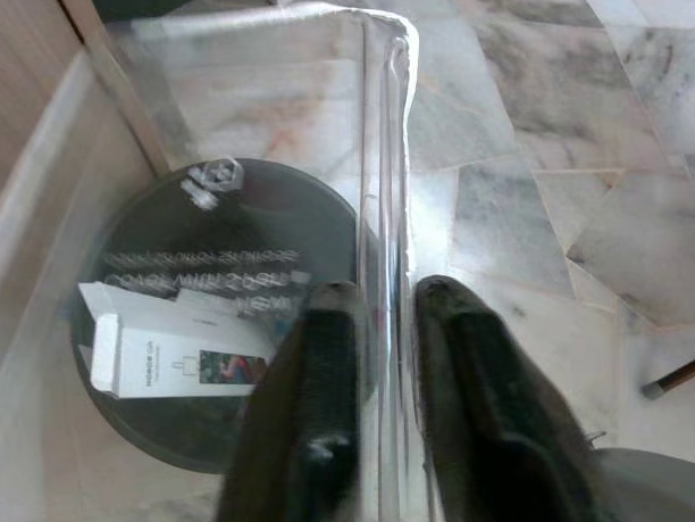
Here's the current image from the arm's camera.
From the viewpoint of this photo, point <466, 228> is 81 centimeters away.
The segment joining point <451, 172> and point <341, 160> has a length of 20 centimeters.
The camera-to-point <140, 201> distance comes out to 49 centimeters.
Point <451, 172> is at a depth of 83 centimeters.
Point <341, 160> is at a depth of 82 centimeters.
